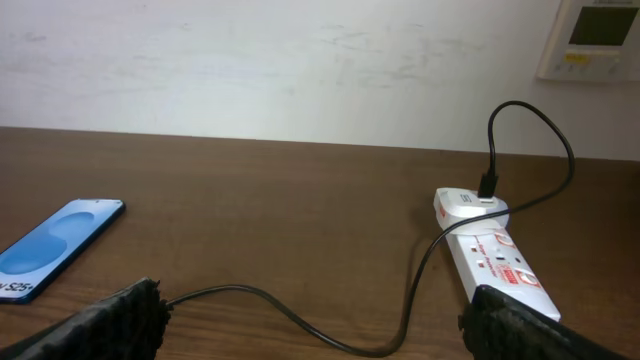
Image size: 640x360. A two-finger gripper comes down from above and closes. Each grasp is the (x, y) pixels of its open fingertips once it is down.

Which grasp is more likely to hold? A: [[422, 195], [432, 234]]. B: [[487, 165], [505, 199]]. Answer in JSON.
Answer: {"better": "B", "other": "slips"}

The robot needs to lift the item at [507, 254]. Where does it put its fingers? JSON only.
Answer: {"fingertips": [[475, 178], [503, 183]]}

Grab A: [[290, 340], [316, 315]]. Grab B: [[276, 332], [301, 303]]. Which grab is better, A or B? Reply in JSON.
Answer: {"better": "A", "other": "slips"}

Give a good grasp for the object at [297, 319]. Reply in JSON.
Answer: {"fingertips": [[292, 341], [317, 316]]}

